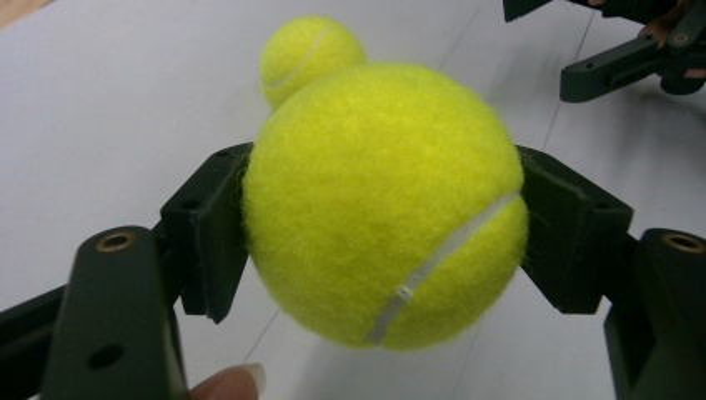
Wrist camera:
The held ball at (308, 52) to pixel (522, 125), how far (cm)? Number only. 16.3
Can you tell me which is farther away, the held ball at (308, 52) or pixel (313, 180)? held ball at (308, 52)
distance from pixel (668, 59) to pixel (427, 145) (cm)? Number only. 17.7
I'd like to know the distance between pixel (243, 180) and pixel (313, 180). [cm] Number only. 2.6
